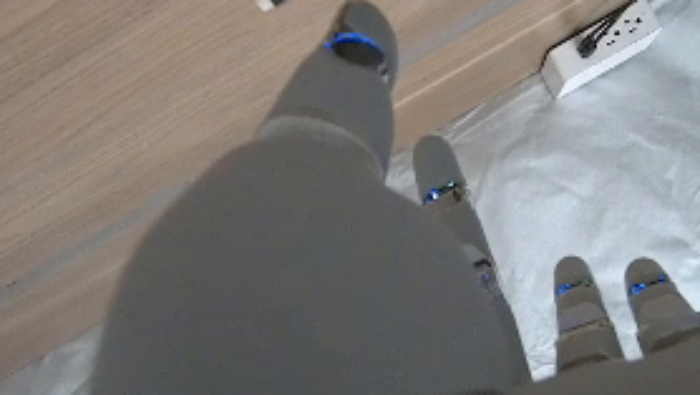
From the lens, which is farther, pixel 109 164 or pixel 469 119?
pixel 469 119

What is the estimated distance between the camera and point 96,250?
58.3 cm

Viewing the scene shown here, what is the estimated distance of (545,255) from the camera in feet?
2.267

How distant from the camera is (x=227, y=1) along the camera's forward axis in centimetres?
33.0

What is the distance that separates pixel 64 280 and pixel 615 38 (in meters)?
0.671

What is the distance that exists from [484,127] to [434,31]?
28.8 cm

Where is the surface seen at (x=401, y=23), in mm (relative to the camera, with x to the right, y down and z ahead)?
(44, -125, 445)

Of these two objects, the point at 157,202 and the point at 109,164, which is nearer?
the point at 109,164

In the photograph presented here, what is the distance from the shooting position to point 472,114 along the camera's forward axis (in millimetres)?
756

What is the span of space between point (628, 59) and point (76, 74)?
668 mm

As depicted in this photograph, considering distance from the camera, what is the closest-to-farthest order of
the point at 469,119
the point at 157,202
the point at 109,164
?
the point at 109,164 → the point at 157,202 → the point at 469,119

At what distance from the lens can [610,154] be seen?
699 millimetres

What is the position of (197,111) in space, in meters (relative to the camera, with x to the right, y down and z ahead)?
(-0.105, -0.055, 0.426)

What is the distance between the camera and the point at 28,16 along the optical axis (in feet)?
0.919

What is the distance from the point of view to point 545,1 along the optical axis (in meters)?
0.542

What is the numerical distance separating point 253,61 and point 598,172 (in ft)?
1.627

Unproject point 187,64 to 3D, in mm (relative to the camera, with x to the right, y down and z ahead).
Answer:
(-96, -74, 366)

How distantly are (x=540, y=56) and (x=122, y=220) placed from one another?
1.654ft

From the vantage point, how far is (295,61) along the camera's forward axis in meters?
0.424

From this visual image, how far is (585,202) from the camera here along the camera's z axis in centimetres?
69.2

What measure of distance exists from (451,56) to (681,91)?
0.368 metres

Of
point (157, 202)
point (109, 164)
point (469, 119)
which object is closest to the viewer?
point (109, 164)
